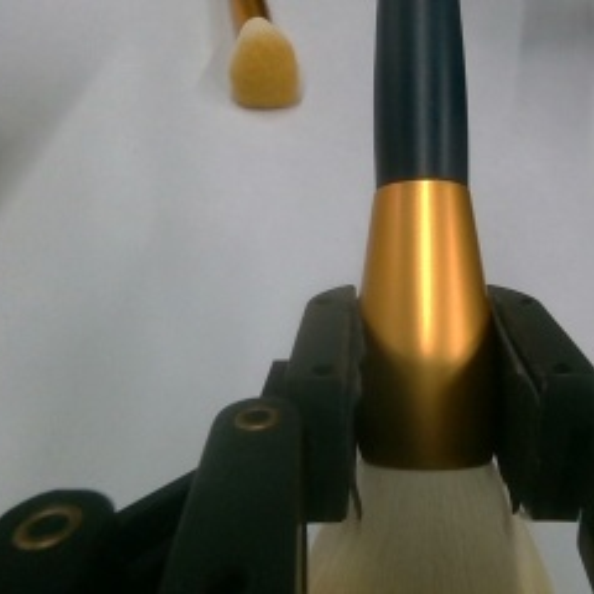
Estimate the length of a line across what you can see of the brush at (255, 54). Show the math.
True size ~ 2.5 cm
Endpoints: (233, 54), (293, 54)
Size in pixels = 293 - 233 = 60 px
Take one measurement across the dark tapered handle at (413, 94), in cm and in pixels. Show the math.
True size ~ 1.3 cm
Endpoints: (377, 94), (464, 94)
Size in pixels = 464 - 377 = 87 px
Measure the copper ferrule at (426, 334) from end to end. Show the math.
True size ~ 4.2 cm
Endpoints: (426, 181), (426, 469)
Size in pixels = 469 - 181 = 288 px
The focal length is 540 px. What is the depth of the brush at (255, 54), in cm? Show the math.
Distance from the camera = focal length * true size / size in pixels = 540 * 2.5 / 60 = 22.5 cm
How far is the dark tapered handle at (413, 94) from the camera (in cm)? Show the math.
Distance from the camera = focal length * true size / size in pixels = 540 * 1.3 / 87 = 8.1 cm
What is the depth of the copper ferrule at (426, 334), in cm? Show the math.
Distance from the camera = focal length * true size / size in pixels = 540 * 4.2 / 288 = 7.9 cm
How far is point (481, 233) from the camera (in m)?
0.24
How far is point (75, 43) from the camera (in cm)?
23.1
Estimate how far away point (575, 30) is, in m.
0.33
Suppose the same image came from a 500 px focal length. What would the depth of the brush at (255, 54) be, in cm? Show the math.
Distance from the camera = focal length * true size / size in pixels = 500 * 2.5 / 60 = 20.8 cm
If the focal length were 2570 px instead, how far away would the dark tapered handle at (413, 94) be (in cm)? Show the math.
Distance from the camera = focal length * true size / size in pixels = 2570 * 1.3 / 87 = 38.4 cm
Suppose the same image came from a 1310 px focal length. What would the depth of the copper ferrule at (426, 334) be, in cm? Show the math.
Distance from the camera = focal length * true size / size in pixels = 1310 * 4.2 / 288 = 19.1 cm
